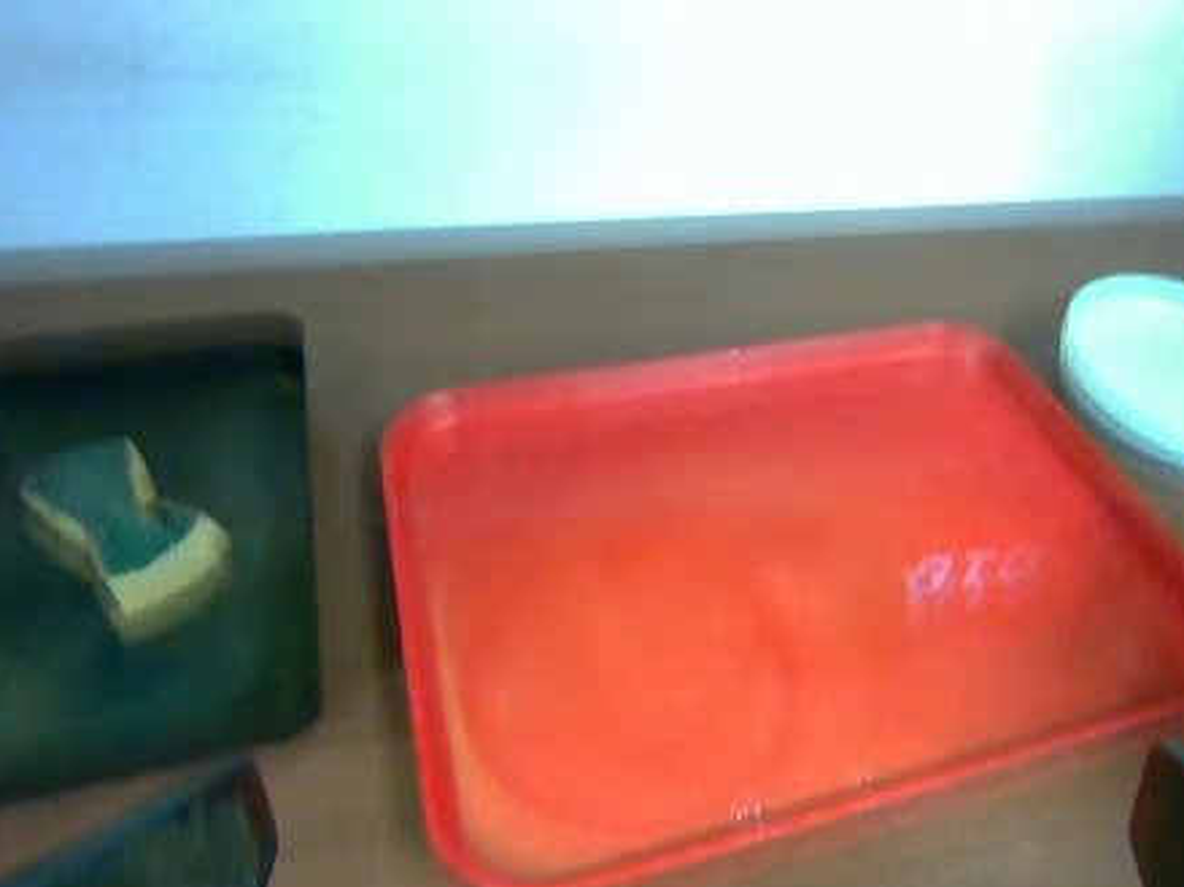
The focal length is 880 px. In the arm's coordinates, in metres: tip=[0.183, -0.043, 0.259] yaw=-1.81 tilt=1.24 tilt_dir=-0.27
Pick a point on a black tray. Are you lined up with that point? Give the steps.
Black tray: pixel (9, 705)
Going straight down, the gripper lands: below the picture
Gap right in the picture ≈ -0.273 m
Gap up in the picture ≈ 0.149 m
Picture right, in the arm's axes = (cos(yaw), sin(yaw)) = (cos(-1.81), sin(-1.81)) = (-0.237, -0.972)
Picture up, in the arm's axes = (-sin(yaw), cos(yaw)) = (0.972, -0.237)
Move = gap right × picture right + gap up × picture up = -0.273 × (-0.237, -0.972) + 0.149 × (0.972, -0.237) = (0.210, 0.230) m
Goal = tip + move = (0.183, -0.043) + (0.210, 0.230) = (0.393, 0.187) m
Length of the move = √(0.210² + 0.230²) = 0.311 m
Lined up (within 0.02 m)? 0.311 ≥ 0.02, so no
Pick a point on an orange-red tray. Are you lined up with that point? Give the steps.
Orange-red tray: pixel (794, 580)
Going straight down, the gripper lands: below the picture
Gap right in the picture ≈ 0.071 m
Gap up in the picture ≈ 0.246 m
Picture right, in the arm's axes = (cos(yaw), sin(yaw)) = (cos(-1.81), sin(-1.81)) = (-0.237, -0.972)
Picture up, in the arm's axes = (-sin(yaw), cos(yaw)) = (0.972, -0.237)
Move = gap right × picture right + gap up × picture up = 0.071 × (-0.237, -0.972) + 0.246 × (0.972, -0.237) = (0.222, -0.127) m
Goal = tip + move = (0.183, -0.043) + (0.222, -0.127) = (0.405, -0.170) m
Length of the move = √(0.222² + (-0.127)²) = 0.256 m
Lined up (within 0.02 m)? 0.256 ≥ 0.02, so no
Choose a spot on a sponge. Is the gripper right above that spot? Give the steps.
Sponge: pixel (133, 540)
Going straight down, the gripper lands: below the picture
Gap right in the picture ≈ -0.246 m
Gap up in the picture ≈ 0.222 m
Picture right, in the arm's axes = (cos(yaw), sin(yaw)) = (cos(-1.81), sin(-1.81)) = (-0.237, -0.972)
Picture up, in the arm's axes = (-sin(yaw), cos(yaw)) = (0.972, -0.237)
Move = gap right × picture right + gap up × picture up = -0.246 × (-0.237, -0.972) + 0.222 × (0.972, -0.237) = (0.274, 0.186) m
Goal = tip + move = (0.183, -0.043) + (0.274, 0.186) = (0.457, 0.143) m
Length of the move = √(0.274² + 0.186²) = 0.331 m
Lined up (within 0.02 m)? 0.331 ≥ 0.02, so no
